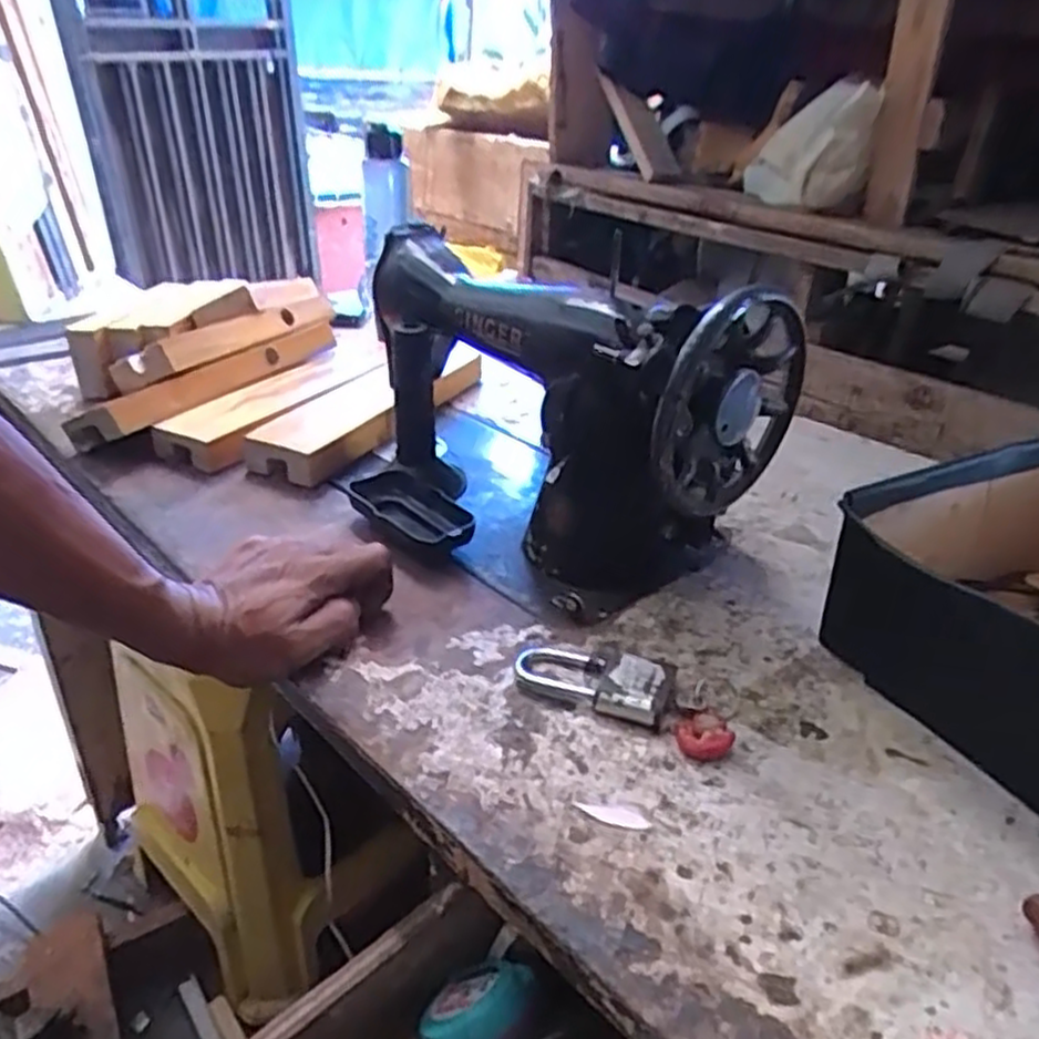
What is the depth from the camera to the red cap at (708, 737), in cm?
43.8
